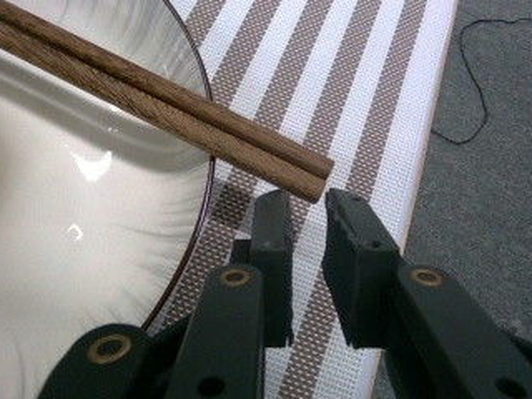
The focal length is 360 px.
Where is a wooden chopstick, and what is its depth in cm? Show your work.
Pixel: (223, 133)
Endpoints: (124, 109), (143, 70)
Size in pixels = sqrt((143 - 124)^2 + (109 - 70)^2) = 43 px
Physical size ≈ 1.3 cm
Distance from the camera = focal length * physical size / size in pixels = 360 * 1.3 / 43 = 10.9 cm
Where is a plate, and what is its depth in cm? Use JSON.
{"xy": [67, 261], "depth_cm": 11.5}
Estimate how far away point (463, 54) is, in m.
1.060
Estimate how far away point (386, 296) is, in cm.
7.6
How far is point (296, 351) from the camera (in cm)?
12.6
